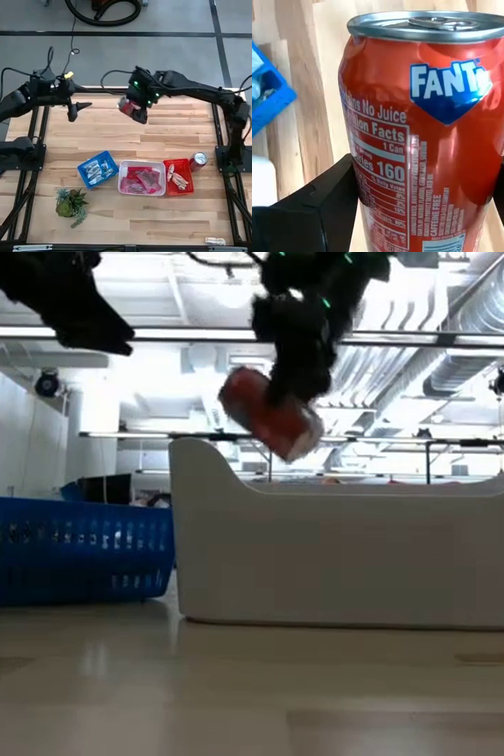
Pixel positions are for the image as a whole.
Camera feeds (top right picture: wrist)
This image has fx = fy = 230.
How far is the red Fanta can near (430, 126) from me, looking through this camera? 0.063 m, roughly.
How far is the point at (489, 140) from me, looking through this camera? 0.068 m, roughly.
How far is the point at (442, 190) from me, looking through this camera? 0.073 m, roughly.
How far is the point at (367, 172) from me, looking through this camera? 0.082 m, roughly.
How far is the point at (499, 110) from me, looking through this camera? 0.063 m, roughly.
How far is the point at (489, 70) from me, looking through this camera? 0.059 m, roughly.
